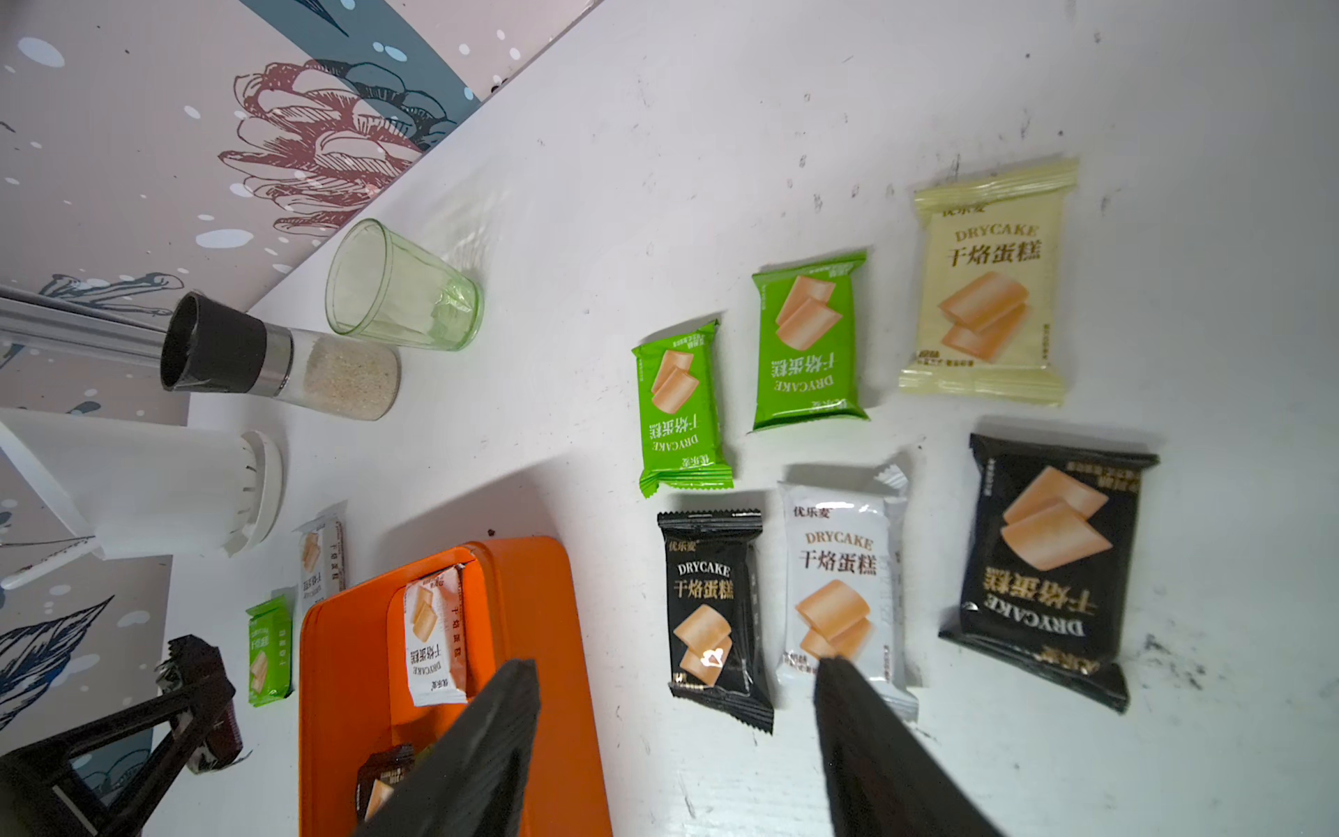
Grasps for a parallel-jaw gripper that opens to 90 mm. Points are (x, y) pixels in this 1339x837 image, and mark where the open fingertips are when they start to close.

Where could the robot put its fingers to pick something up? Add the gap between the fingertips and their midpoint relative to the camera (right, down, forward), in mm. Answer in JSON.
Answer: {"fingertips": [[746, 354], [884, 333]], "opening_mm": 65, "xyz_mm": [68, -31, 226]}

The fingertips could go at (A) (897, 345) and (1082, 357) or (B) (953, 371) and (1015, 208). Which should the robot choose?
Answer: A

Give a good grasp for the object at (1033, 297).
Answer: [[895, 293], [1090, 286]]

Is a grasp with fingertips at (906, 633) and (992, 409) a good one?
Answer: No

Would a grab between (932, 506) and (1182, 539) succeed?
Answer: Yes

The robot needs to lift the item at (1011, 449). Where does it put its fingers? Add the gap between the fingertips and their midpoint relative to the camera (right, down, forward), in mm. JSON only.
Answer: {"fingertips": [[936, 534], [1164, 588]], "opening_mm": 66, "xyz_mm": [136, 49, 172]}

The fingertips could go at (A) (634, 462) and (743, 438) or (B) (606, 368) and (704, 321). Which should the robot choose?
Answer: A

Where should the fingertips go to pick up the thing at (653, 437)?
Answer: [[633, 419], [739, 397]]

